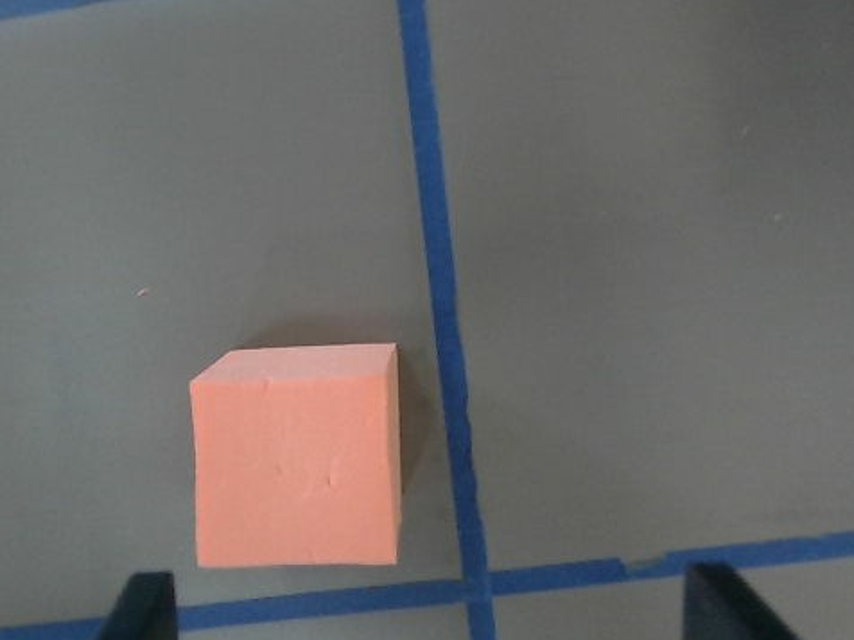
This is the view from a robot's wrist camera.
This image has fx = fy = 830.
The end effector reaches the orange block located at column 296, row 425 with its fingertips after moving 3.2cm left, 0.7cm up and 8.9cm forward.
